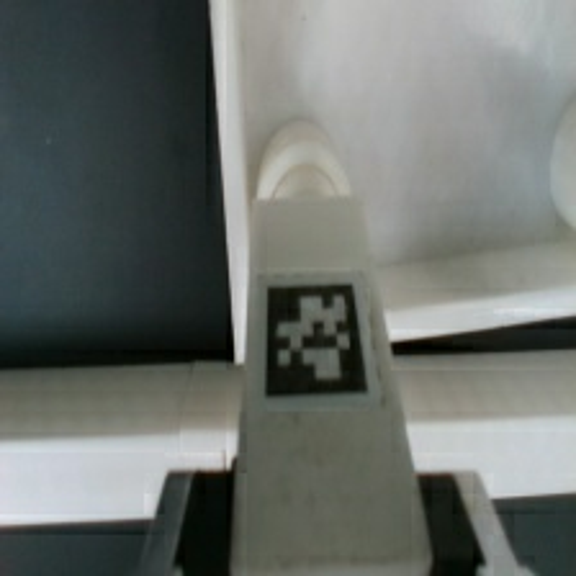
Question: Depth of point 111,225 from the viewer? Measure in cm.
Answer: 15.8 cm

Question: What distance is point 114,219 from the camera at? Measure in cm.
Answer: 15.8 cm

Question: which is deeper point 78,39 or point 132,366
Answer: point 132,366

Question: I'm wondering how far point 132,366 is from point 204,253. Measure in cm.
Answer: 4.2 cm

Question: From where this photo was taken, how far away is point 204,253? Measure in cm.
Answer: 16.3 cm

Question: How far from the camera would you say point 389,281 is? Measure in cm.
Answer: 15.8 cm

